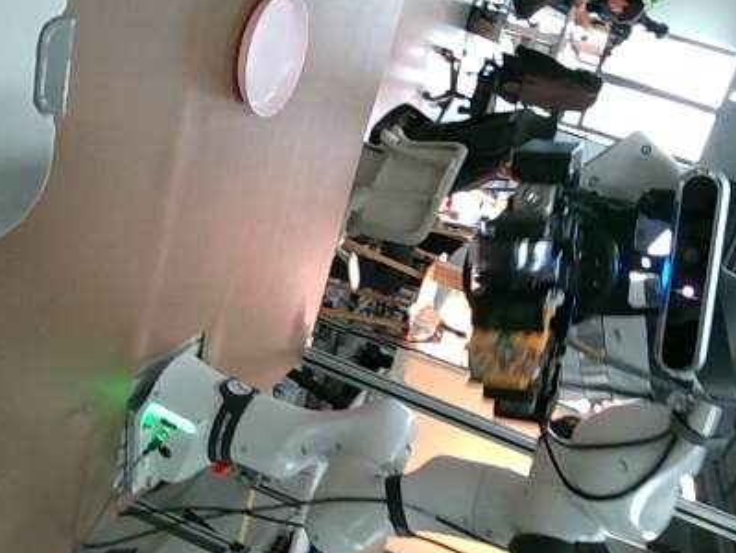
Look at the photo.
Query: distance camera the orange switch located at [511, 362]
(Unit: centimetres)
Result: ~36.0 centimetres
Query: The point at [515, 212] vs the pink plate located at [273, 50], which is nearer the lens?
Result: the point at [515, 212]
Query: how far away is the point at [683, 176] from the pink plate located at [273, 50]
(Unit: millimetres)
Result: ~816 millimetres
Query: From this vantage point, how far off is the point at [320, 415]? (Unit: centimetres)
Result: ~111.3 centimetres
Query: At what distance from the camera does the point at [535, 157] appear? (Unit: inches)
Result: ~15.5 inches
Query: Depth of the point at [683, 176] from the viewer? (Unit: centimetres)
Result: ~37.3 centimetres
